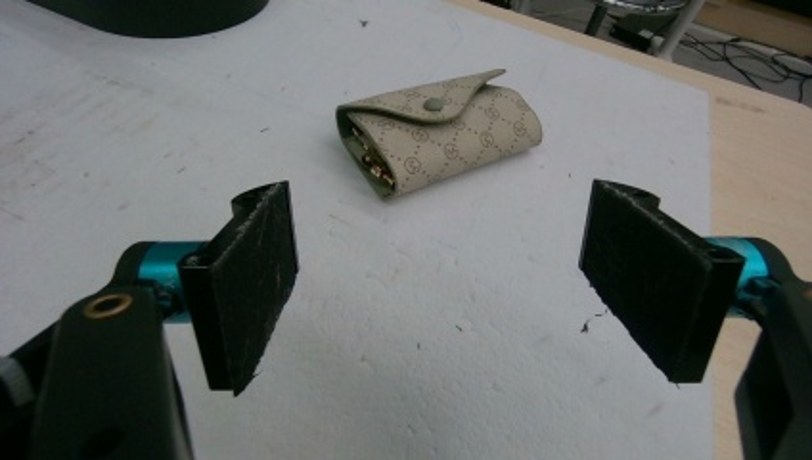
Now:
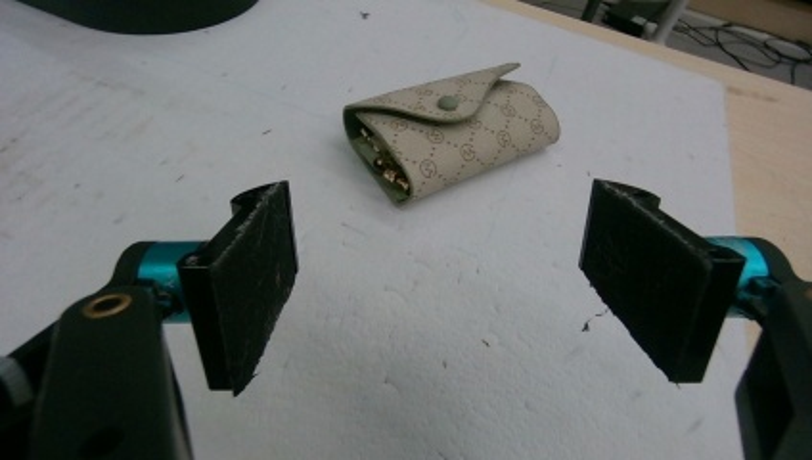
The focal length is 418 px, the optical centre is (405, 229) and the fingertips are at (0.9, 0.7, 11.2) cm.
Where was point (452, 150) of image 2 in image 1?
[436, 148]
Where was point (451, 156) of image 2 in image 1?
[434, 154]
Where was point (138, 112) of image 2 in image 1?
[146, 109]
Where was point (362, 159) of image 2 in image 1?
[352, 156]
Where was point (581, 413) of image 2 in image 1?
[545, 394]
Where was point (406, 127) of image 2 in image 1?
[393, 126]
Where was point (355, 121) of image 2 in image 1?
[346, 121]
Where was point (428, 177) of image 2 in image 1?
[411, 173]
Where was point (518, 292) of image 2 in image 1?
[493, 282]
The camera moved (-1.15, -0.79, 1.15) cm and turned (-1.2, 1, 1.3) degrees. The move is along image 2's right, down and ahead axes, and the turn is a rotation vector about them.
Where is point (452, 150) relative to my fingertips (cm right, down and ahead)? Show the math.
Same point in image 1: (436, 148)
Lens distortion: small
Corrected for the turn = (436, 148) rotated by (1.2, -1, -1.3) degrees = (427, 138)
Disparity in x = 427 − 452 = -25 px
Pixels from centre = 427 − 405 = 22 px
Depth = (focal length × move right − pixels from centre × move ahead) ÷ disparity = (418 × (-1.15) − 22 × 1.15) ÷ (-25) = (-480.7 − 25.3) ÷ (-25) = -506 ÷ (-25) = 20.2 cm
Right of the camera = (x − centre x) × depth ÷ focal length = (452 − 405) × 20.2 ÷ 418 = 2.3 cm
Down from the camera = (y − centre y) × depth ÷ focal length = (150 − 229) × 20.2 ÷ 418 = -3.8 cm
From the fingertips = (right, down, depth) − fingertips = (2.3, -3.8, 20.2) − (0.9, 0.7, 11.2) = (1.4, -4.5, 9.0) cm
If I closed now, would that point be between the fingertips? no
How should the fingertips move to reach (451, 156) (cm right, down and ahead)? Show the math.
Same point in image 1: (434, 154)
Lens distortion: small
Corrected for the turn = (434, 154) rotated by (1.2, -1, -1.3) degrees = (425, 144)
Disparity in x = 425 − 451 = -26 px
Pixels from centre = 425 − 405 = 20 px
Depth = (focal length × move right − pixels from centre × move ahead) ÷ disparity = (418 × (-1.15) − 20 × 1.15) ÷ (-26) = (-480.7 − 23) ÷ (-26) = -503.7 ÷ (-26) = 19.4 cm
Right of the camera = (x − centre x) × depth ÷ focal length = (451 − 405) × 19.4 ÷ 418 = 2.1 cm
Down from the camera = (y − centre y) × depth ÷ focal length = (156 − 229) × 19.4 ÷ 418 = -3.4 cm
From the fingertips = (right, down, depth) − fingertips = (2.1, -3.4, 19.4) − (0.9, 0.7, 11.2) = (1.2, -4.1, 8.2) cm
If I closed now, would that point be between the fingertips? no
